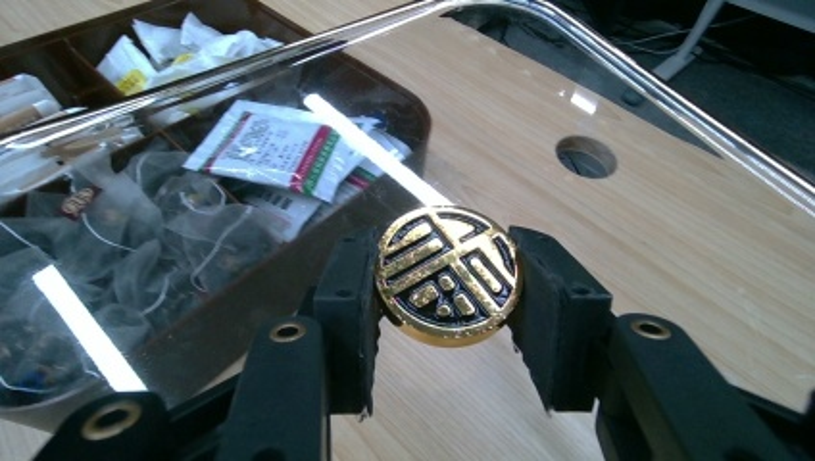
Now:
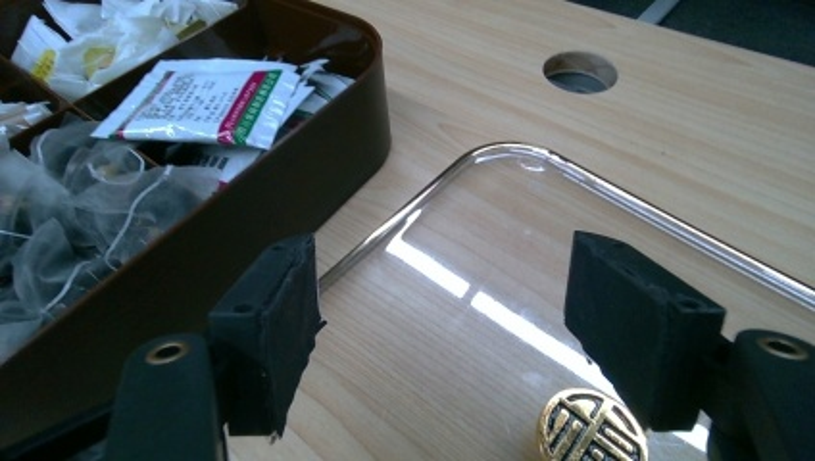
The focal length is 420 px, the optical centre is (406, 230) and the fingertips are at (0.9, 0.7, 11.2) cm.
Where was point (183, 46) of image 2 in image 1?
[258, 89]
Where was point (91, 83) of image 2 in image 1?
[177, 112]
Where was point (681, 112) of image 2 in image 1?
[664, 208]
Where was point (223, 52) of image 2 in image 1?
[292, 100]
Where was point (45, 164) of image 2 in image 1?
[142, 184]
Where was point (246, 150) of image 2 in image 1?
[310, 198]
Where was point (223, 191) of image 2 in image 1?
[299, 239]
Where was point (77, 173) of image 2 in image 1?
[168, 197]
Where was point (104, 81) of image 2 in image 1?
[189, 112]
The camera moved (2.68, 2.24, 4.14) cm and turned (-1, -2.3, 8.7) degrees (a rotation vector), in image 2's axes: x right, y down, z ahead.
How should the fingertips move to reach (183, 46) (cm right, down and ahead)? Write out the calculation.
Same point in image 1: (258, 89)
Lens distortion: small
Corrected for the turn = (258, 89) rotated by (1, 2.3, -8.7) degrees = (256, 105)
Parallax in x = 256 - 183 = 73 px
Pixels from centre = 256 - 406 = -150 px
Depth = (focal length * move right - pixels from centre * move ahead) / parallax = (420 * 2.68 - (-150) * 4.14) / 73 = (1125.6 - (-621)) / 73 = 1746.6 / 73 = 23.9 cm
Right of the camera ≈ -12.8 cm
Down from the camera ≈ -10.7 cm
From the fingertips = (right, down, depth) - fingertips = (-12.8, -10.7, 23.9) - (0.9, 0.7, 11.2) = (-13.7, -11.4, 12.7) cm
Between the fingers? no
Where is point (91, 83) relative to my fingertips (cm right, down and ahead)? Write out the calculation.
Same point in image 1: (177, 112)
Lens distortion: small
Corrected for the turn = (177, 112) rotated by (1, 2.3, -8.7) degrees = (182, 141)
Parallax in x = 182 - 91 = 91 px
Pixels from centre = 182 - 406 = -224 px
Depth = (focal length * move right - pixels from centre * move ahead) / parallax = (420 * 2.68 - (-224) * 4.14) / 91 = (1125.6 - (-927.36)) / 91 = 2052.96 / 91 = 22.6 cm
Right of the camera ≈ -17.2 cm
Down from the camera ≈ -8.0 cm
From the fingertips = (right, down, depth) - fingertips = (-17.2, -8.0, 22.6) - (0.9, 0.7, 11.2) = (-18.1, -8.7, 11.4) cm
Between the fingers? no
